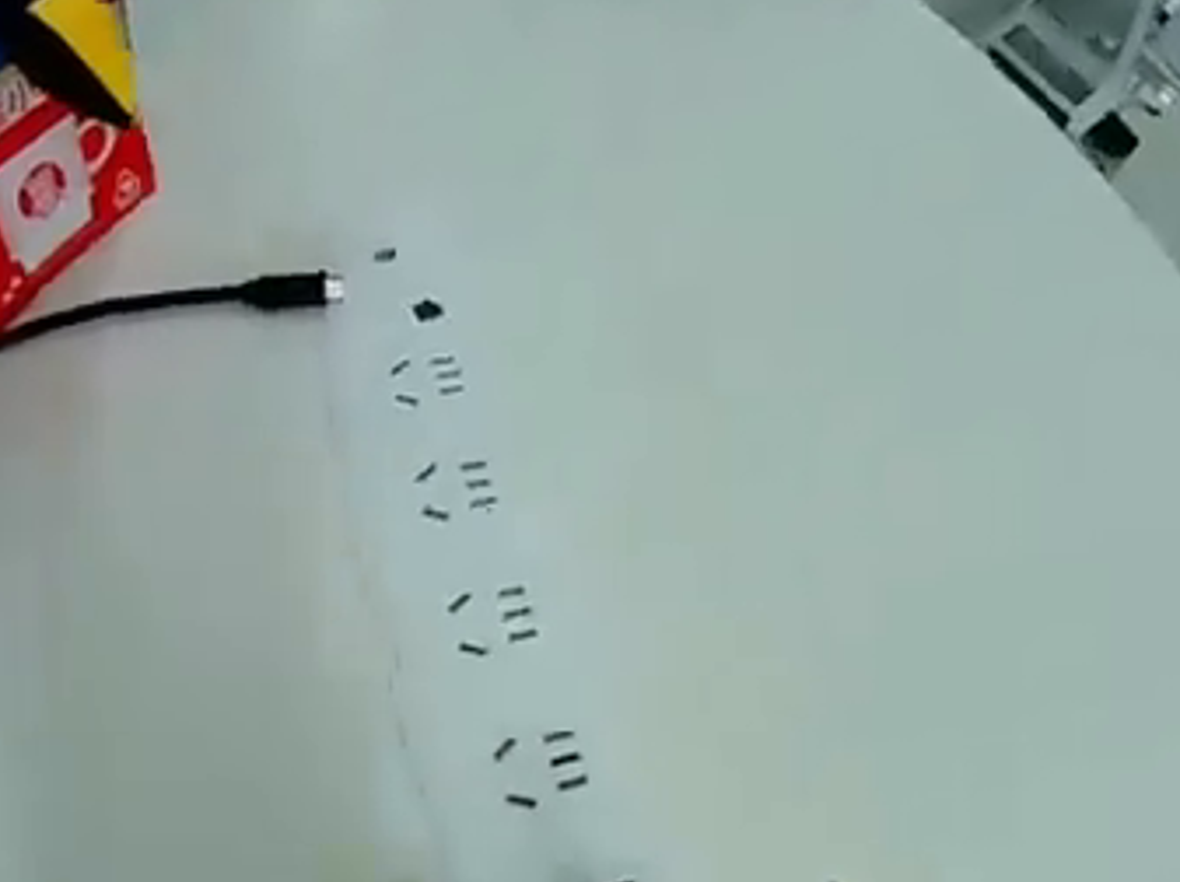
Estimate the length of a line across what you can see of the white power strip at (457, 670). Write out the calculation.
True size ≈ 4.6 cm
Edges: (393, 685), (563, 647)
Apparent size = √((563 − 393)² + (685 − 647)²) = 174 px
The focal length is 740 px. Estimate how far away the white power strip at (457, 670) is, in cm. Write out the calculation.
Depth = focal length × true size ÷ apparent size = 740 × 4.6 ÷ 174 = 19.6 cm
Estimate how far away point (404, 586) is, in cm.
19.5
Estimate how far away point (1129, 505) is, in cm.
28.2
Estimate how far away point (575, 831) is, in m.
0.176
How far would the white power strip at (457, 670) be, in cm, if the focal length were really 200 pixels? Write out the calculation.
Depth = focal length × true size ÷ apparent size = 200 × 4.6 ÷ 174 = 5.3 cm
